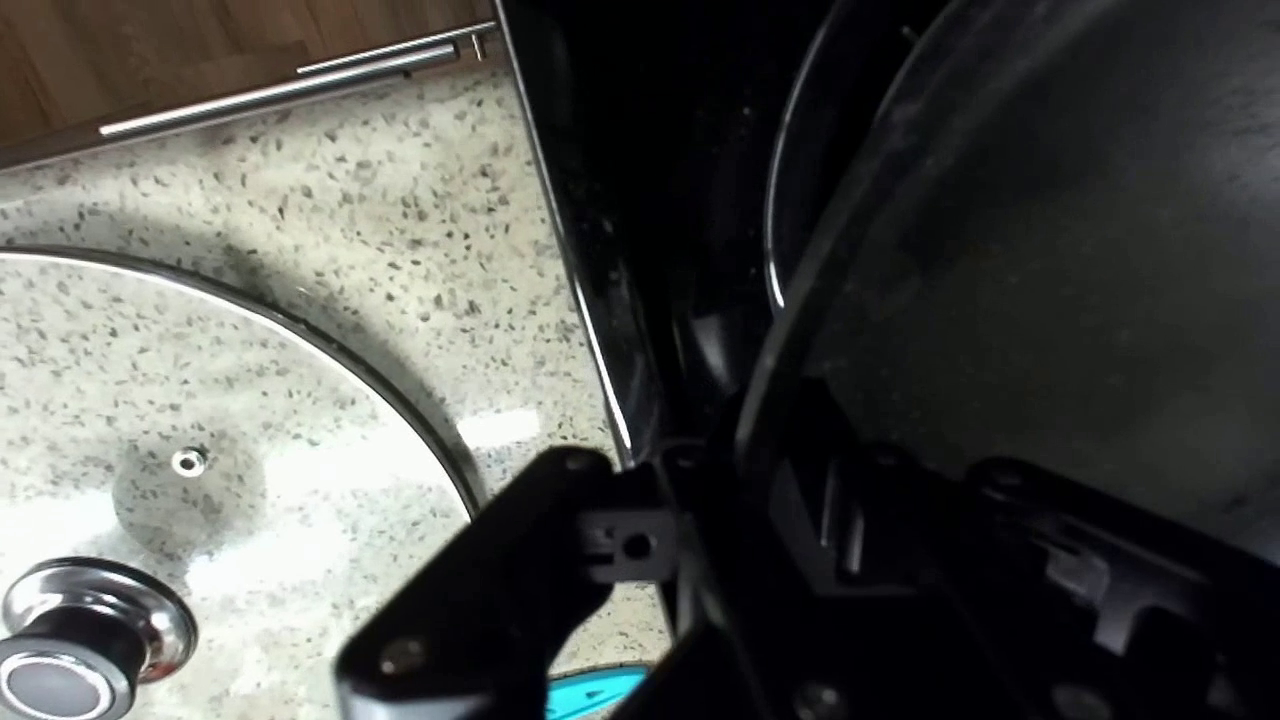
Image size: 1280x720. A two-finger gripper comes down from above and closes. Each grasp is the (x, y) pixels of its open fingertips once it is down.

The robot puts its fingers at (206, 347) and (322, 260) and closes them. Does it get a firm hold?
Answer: Yes

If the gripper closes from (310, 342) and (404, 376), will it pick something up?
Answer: No

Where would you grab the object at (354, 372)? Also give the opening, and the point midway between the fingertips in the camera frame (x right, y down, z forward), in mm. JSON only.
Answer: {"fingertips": [[306, 363], [345, 310]], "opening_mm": 26, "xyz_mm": [-106, -8, 245]}

